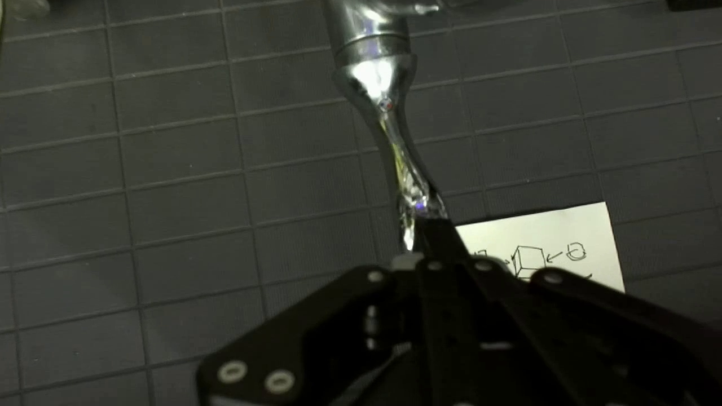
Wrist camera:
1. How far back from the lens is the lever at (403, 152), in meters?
0.209 m
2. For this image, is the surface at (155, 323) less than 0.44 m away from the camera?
Yep
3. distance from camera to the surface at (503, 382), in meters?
0.082 m
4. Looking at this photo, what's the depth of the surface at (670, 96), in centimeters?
37.0 cm
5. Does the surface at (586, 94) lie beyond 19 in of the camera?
Nope
